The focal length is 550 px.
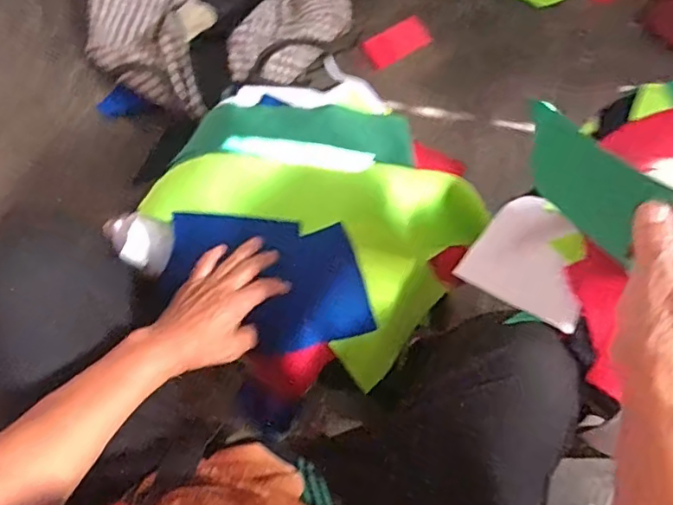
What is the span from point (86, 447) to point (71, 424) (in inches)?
0.96

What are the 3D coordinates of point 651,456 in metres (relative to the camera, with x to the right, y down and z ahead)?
(0.183, 0.119, 0.364)

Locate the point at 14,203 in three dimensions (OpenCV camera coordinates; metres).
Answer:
(-0.600, -0.089, 0.945)

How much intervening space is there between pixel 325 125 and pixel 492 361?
0.316 metres

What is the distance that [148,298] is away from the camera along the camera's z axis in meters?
0.625

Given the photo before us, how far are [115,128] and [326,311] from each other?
59.1cm

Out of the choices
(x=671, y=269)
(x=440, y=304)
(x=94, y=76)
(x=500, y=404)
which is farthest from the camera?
(x=94, y=76)

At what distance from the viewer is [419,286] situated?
65.1 cm

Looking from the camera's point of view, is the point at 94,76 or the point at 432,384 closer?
the point at 432,384

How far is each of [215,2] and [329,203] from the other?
680 mm

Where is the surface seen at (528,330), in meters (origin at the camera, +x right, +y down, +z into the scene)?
(0.173, 0.070, 0.543)

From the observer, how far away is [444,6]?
1.142 metres

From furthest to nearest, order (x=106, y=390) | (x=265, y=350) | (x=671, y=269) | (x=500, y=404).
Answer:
(x=265, y=350), (x=500, y=404), (x=106, y=390), (x=671, y=269)

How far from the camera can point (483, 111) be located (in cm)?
109.0

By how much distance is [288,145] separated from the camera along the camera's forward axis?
25.05 inches

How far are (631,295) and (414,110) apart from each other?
748 millimetres

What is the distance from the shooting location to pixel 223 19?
1.081 m

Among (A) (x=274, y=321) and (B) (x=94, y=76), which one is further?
(B) (x=94, y=76)

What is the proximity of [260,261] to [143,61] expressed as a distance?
55.2 cm

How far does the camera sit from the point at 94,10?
94.2 centimetres

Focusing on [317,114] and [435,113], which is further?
[435,113]

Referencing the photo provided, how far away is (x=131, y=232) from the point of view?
63.5 centimetres

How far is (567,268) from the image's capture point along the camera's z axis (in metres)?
0.537
